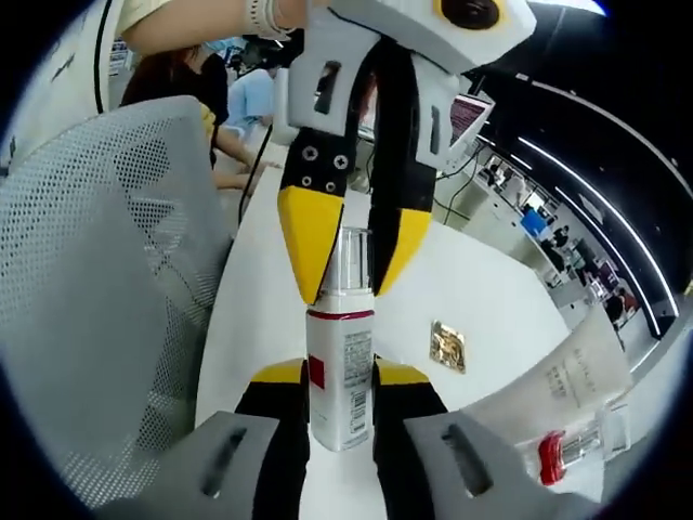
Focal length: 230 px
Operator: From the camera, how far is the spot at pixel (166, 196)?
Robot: about 14.1 cm
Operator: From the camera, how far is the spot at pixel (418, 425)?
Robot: about 5.2 cm
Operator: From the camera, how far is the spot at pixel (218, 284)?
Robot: about 21.5 cm
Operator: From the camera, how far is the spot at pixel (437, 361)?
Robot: about 23.9 cm
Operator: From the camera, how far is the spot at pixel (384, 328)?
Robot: about 24.7 cm
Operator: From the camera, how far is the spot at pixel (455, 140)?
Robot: about 48.5 cm
